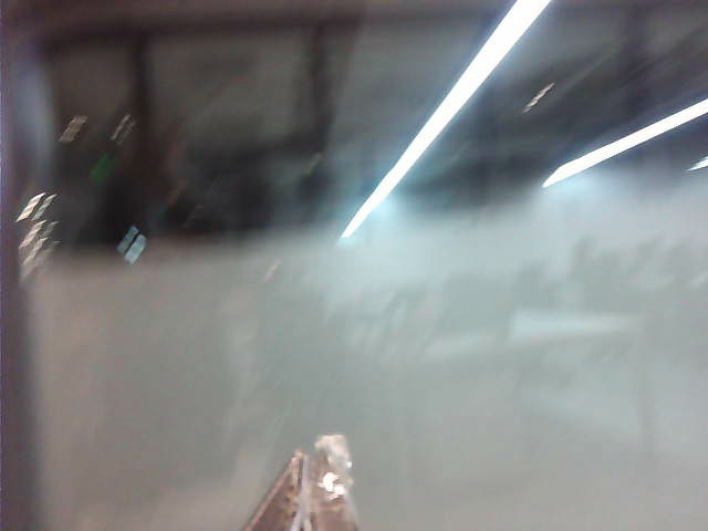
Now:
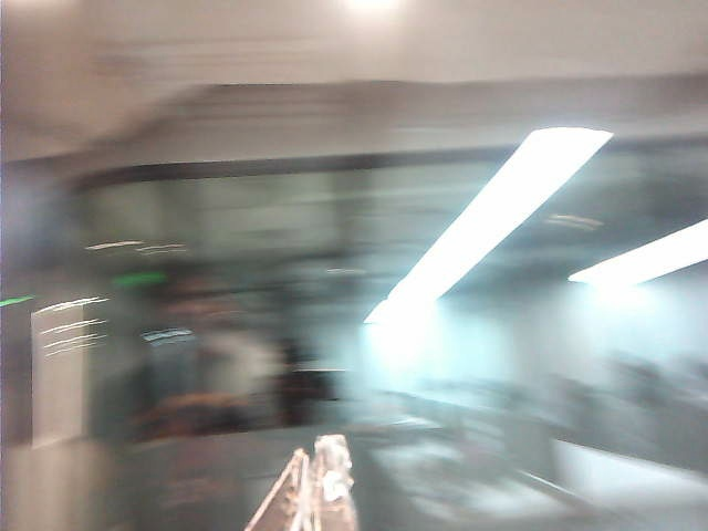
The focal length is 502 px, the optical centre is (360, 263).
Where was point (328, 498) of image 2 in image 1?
on the gripper
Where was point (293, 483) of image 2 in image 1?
on the gripper
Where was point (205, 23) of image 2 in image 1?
out of view
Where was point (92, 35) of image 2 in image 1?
out of view
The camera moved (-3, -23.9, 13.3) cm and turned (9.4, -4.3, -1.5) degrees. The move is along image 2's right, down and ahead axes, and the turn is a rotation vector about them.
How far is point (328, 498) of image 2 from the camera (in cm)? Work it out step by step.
In image 1: it moves with the camera, so can't triangulate
Depth by eye ≈ 8.2 cm
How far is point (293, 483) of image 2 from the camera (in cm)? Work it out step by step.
In image 1: it moves with the camera, so can't triangulate
Depth by eye ≈ 8.6 cm
